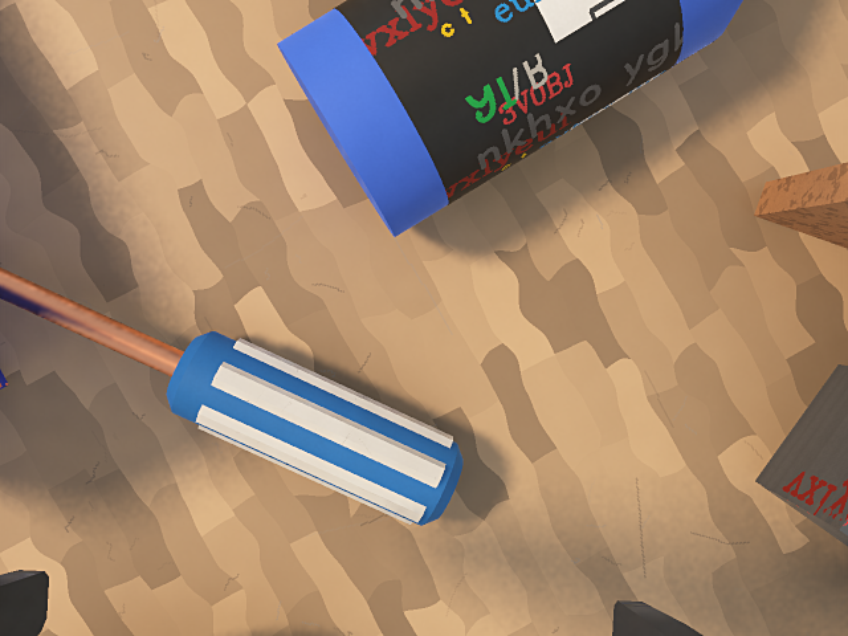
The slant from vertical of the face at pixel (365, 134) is 77°.
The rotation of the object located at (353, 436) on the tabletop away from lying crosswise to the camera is 25°.
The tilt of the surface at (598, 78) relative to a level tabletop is 52°.
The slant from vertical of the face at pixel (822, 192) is 0°.
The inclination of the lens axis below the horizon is 86°.
